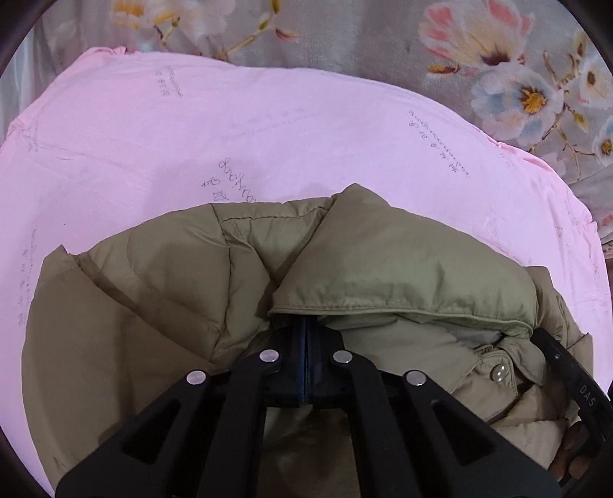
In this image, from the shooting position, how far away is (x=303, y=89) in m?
0.251

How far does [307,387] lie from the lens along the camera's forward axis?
0.229 feet

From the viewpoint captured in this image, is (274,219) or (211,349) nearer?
(211,349)

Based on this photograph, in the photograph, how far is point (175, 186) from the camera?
0.163 meters

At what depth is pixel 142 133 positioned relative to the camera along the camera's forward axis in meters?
0.171

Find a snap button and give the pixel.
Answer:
[500,372]

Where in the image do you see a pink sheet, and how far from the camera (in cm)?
(268, 126), 21.2 cm

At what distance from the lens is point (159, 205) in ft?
0.499

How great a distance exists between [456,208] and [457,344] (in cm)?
15.2

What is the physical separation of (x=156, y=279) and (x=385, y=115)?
0.920 feet

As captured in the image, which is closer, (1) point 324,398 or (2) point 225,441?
(2) point 225,441

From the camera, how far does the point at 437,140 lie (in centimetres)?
23.8

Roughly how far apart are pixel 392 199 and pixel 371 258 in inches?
4.46

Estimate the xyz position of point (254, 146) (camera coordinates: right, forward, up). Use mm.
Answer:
(-48, 199, 93)

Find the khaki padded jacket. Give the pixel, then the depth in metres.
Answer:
(161, 276), 0.100 metres

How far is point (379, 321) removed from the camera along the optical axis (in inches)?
4.02

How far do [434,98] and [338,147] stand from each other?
10.62 inches

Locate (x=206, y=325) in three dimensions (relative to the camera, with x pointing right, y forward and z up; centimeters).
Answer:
(-4.6, 9.9, -3.6)

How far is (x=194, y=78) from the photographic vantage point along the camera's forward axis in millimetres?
224

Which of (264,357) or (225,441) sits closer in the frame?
(225,441)
